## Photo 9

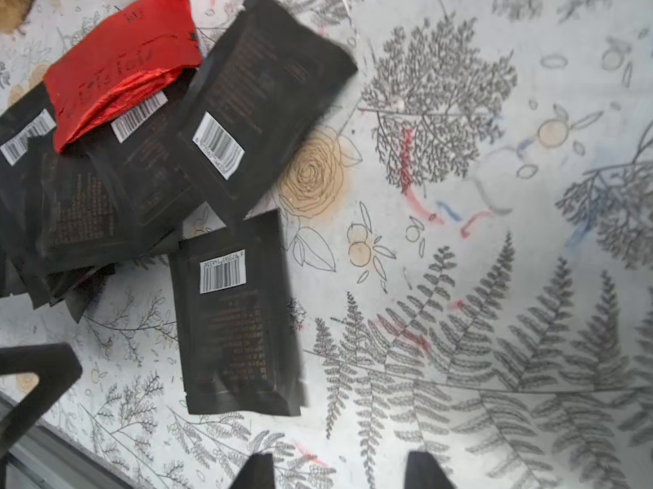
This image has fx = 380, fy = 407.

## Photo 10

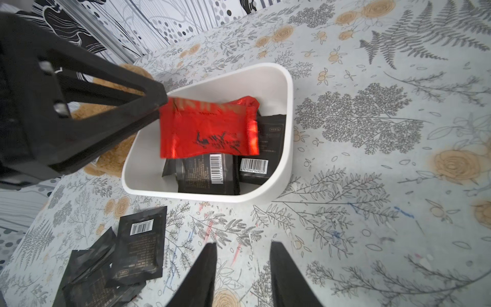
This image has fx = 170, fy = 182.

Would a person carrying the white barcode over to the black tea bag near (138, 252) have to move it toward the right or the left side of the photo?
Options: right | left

left

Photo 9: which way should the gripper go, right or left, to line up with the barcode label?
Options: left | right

left

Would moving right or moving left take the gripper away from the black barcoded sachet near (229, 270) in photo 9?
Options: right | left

right

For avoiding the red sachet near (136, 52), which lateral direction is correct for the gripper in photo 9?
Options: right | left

right

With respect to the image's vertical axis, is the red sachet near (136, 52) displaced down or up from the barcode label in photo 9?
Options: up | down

up

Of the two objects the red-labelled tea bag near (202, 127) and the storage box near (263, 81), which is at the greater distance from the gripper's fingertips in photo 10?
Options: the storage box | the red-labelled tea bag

the storage box

